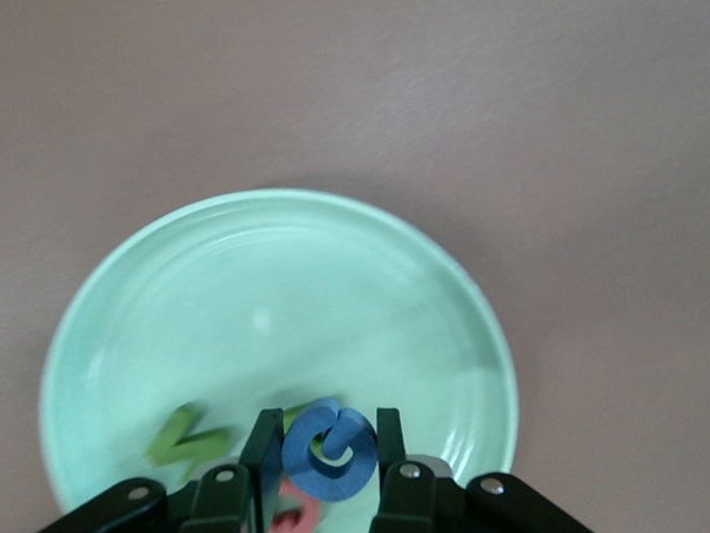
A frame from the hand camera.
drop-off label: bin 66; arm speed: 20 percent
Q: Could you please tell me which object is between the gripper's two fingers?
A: A blue curled piece
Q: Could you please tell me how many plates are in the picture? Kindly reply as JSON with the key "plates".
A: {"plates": 1}
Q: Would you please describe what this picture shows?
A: A black gripper has a blue curled piece between its fingers above a light green plate holding green and red pieces, on a plain brownish-grey surface.
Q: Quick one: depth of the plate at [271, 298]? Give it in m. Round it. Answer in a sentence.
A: Relative to the camera, the plate at [271, 298] sits at a depth of 0.21 meters.
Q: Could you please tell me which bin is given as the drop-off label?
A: The drop-off label is bin 66.
